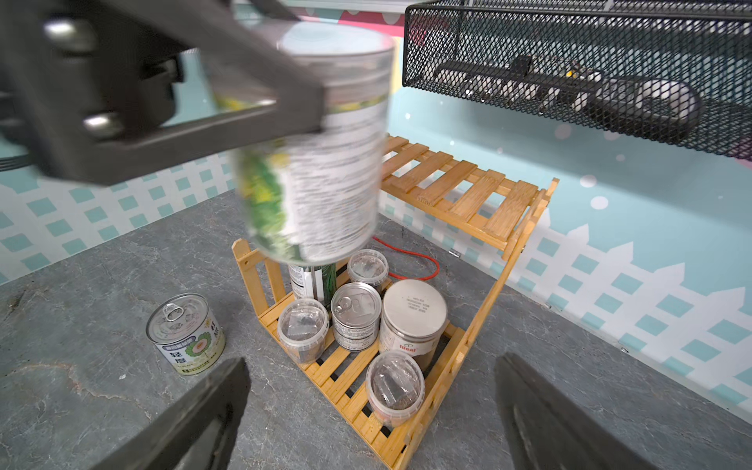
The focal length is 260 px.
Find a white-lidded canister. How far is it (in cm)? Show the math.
Location: (414, 322)
Opposite edges: (398, 349), (427, 283)
Size in the image = √((427 − 398)² + (349 − 283)²) = 72 px
True size ≈ 9.3 cm
Distance = focal length × true size ÷ size in the image = 260 × 9.3 ÷ 72 = 33.6 cm
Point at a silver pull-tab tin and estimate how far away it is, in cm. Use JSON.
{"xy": [355, 316], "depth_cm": 38.3}
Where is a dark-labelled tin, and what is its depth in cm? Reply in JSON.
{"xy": [314, 281], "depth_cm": 39.1}
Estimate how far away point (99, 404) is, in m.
0.35
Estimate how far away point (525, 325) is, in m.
0.48
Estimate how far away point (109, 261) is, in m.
0.54
